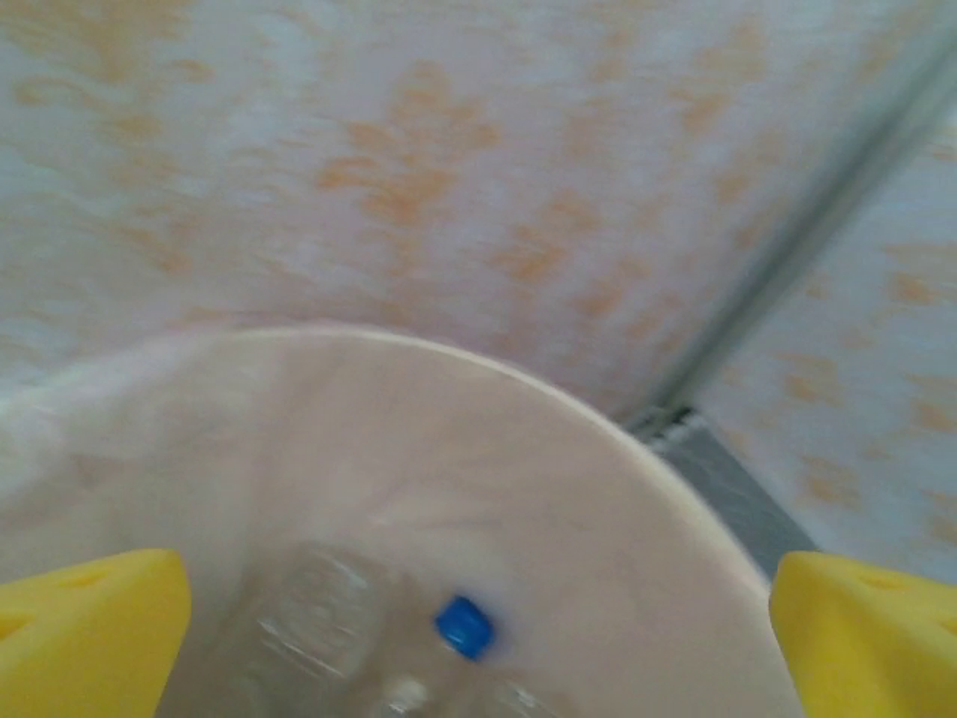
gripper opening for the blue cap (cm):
3.0
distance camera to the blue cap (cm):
29.7
